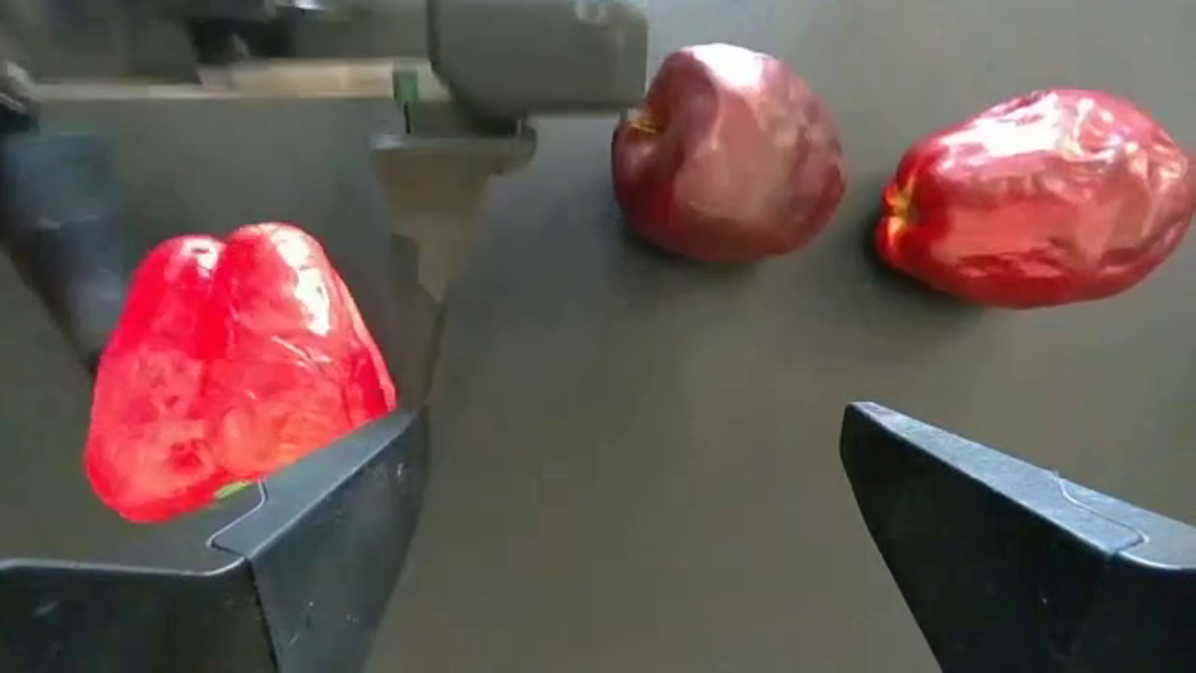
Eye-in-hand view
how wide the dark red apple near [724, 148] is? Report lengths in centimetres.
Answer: Approximately 7.4cm.
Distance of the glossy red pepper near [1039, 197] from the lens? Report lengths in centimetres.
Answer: 19.3cm or so.
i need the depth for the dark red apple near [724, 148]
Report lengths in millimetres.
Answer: Looks like 184mm.
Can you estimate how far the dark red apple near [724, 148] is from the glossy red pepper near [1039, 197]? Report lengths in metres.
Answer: It's about 0.105m.
